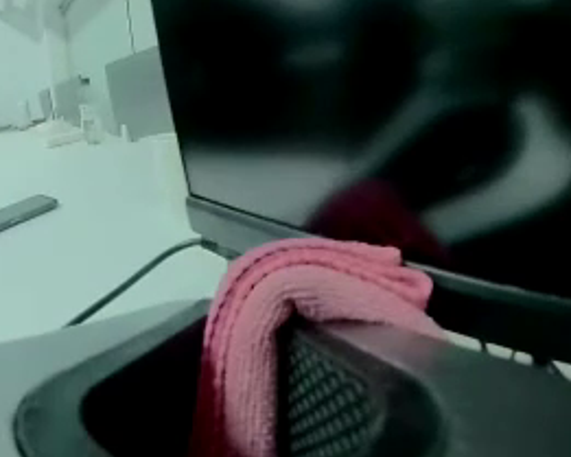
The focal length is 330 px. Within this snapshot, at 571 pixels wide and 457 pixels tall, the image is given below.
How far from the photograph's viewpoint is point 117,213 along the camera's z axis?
17.07 inches

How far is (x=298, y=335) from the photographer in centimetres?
9.5

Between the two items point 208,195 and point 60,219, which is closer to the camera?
point 208,195

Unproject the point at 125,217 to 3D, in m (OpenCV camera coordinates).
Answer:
(-0.213, -0.008, 0.416)

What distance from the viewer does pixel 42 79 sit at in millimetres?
2352

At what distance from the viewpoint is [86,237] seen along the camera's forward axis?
0.368 metres

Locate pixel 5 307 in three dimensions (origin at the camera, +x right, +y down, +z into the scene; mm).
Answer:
(-244, 86, 242)

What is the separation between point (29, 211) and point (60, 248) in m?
0.150

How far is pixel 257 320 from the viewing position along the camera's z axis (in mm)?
95

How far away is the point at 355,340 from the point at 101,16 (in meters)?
2.107

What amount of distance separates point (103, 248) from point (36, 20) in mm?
3393

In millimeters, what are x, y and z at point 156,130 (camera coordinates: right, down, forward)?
(-333, -246, 782)

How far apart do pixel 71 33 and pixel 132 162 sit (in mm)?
2326

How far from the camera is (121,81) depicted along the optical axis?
2.730ft

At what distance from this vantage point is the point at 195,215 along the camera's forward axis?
0.464 feet

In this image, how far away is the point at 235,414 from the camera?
0.318 ft

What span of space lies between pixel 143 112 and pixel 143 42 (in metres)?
0.670

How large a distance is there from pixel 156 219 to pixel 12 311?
20.8cm

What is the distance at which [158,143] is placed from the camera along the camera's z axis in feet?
1.188
